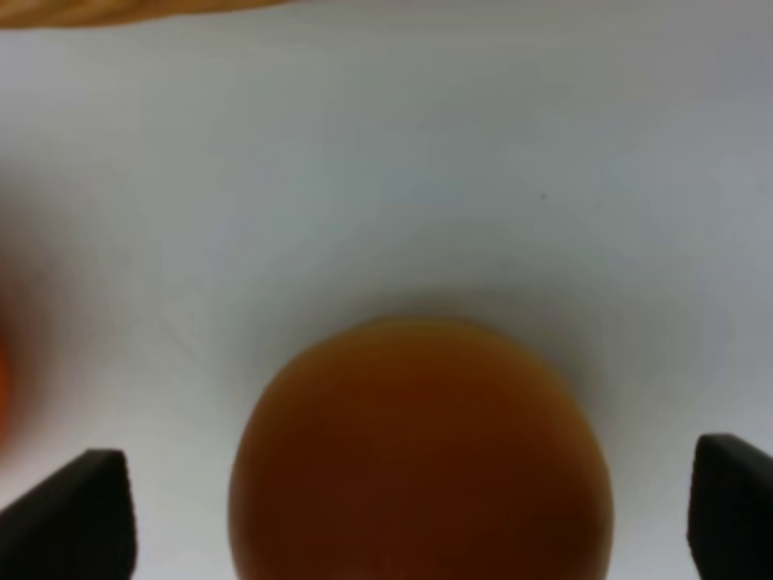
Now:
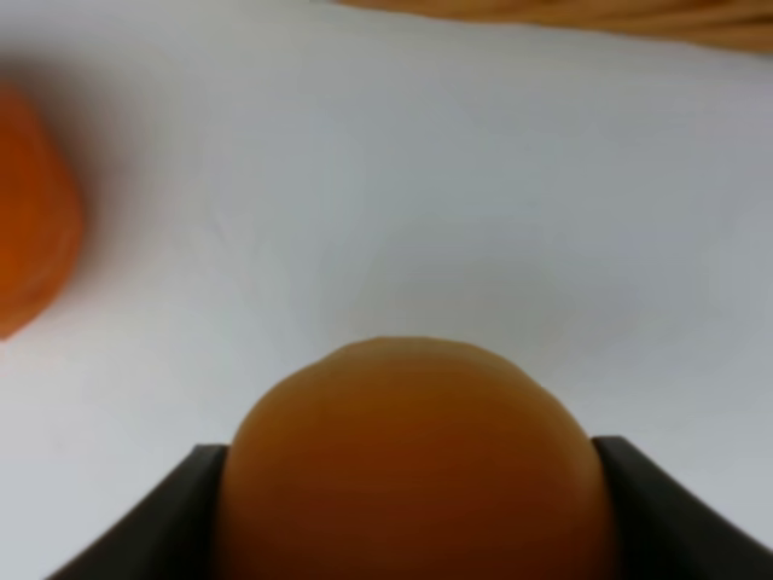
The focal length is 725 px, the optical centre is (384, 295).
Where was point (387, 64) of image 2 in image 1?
[332, 73]
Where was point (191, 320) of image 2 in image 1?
[175, 441]
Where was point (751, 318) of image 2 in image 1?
out of view
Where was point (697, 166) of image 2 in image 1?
[760, 97]
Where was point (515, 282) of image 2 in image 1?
[559, 301]
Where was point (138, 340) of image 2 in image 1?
hidden
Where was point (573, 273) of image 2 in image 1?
[631, 272]
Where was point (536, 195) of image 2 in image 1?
[560, 186]
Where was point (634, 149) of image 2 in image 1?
[673, 96]
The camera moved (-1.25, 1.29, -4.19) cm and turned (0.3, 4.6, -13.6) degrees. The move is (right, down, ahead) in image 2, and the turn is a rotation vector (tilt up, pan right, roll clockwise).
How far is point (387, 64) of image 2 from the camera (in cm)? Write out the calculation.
Same point in image 1: (332, 73)
Lens distortion: small
Without the rotation = (332, 73) rotated by (-0.3, -4.6, 13.6) degrees = (327, 63)
Shift in x = 327 - 387 = -60 px
Pixels from centre = 327 - 384 = -57 px
Depth = (focal length · move right - pixels from centre · move ahead) / shift = (725 · (-1.25) - (-57) · (-4.19)) / (-60) = (-906.25 - 238.83) / (-60) = -1145.08 / (-60) = 19.1 cm
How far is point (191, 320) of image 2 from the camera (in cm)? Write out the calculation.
Same point in image 1: (175, 441)
Lens distortion: small
Without the rotation = (175, 441) rotated by (-0.3, -4.6, 13.6) degrees = (80, 387)
Shift in x = 80 - 191 = -111 px
Pixels from centre = 80 - 384 = -304 px
Depth = (focal length · move right - pixels from centre · move ahead) / shift = (725 · (-1.25) - (-304) · (-4.19)) / (-111) = (-906.25 - 1273.76) / (-111) = -2180.01 / (-111) = 19.6 cm
